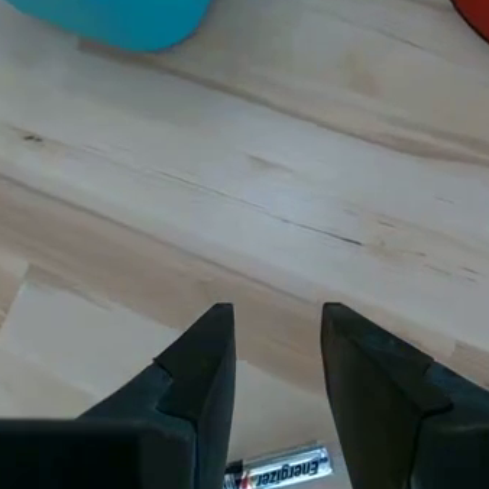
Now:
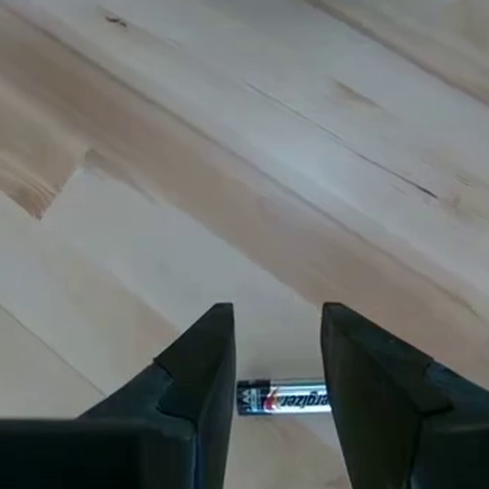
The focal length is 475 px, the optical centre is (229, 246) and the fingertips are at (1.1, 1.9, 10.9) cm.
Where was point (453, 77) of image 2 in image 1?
[353, 128]
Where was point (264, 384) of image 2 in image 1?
[237, 466]
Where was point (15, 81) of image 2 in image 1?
out of view
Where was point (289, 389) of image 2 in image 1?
[262, 468]
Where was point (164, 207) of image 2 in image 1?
[111, 308]
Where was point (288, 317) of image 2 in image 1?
[248, 392]
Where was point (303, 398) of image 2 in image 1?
[276, 473]
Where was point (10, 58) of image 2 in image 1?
out of view
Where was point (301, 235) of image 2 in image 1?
[244, 307]
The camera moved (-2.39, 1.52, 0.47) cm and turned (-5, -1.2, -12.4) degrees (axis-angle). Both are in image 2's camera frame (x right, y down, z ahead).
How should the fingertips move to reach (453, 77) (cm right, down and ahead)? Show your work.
Match in image 1: (353, 128)
Lens distortion: small
Corrected for the turn = (353, 128) rotated by (5, 1.2, 12.4) degrees = (394, 114)
Shift in x = 394 - 453 = -59 px
Pixels from centre = 394 - 229 = 165 px
Depth = (focal length · move right - pixels from centre · move ahead) / shift = (475 · (-2.39) - 165 · 0.47) / (-59) = (-1135.25 - 77.55) / (-59) = -1212.8 / (-59) = 20.6 cm
Right of the camera ≈ 9.9 cm
Down from the camera ≈ -7.5 cm
Offset = (right, down, depth) - fingertips = (9.9, -7.5, 20.6) - (1.1, 1.9, 10.9) = (8.8, -9.4, 9.7) cm
Between the fingers? no
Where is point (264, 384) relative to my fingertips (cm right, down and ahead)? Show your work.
Match in image 1: (237, 466)
Lens distortion: small
Corrected for the turn = (237, 466) rotated by (5, 1.2, 12.4) degrees = (205, 416)
Shift in x = 205 - 264 = -59 px
Pixels from centre = 205 - 229 = -24 px
Depth = (focal length · move right - pixels from centre · move ahead) / shift = (475 · (-2.39) - (-24) · 0.47) / (-59) = (-1135.25 - (-11.28)) / (-59) = -1123.97 / (-59) = 19.1 cm
Right of the camera = (x - centre x) · depth / focal length = (264 - 229) · 19.1 / 475 = 1.4 cm
Down from the camera = (y - centre y) · depth / focal length = (384 - 246) · 19.1 / 475 = 5.5 cm
Offset = (right, down, depth) - fingertips = (1.4, 5.5, 19.1) - (1.1, 1.9, 10.9) = (0.3, 3.6, 8.2) cm
Between the fingers? no
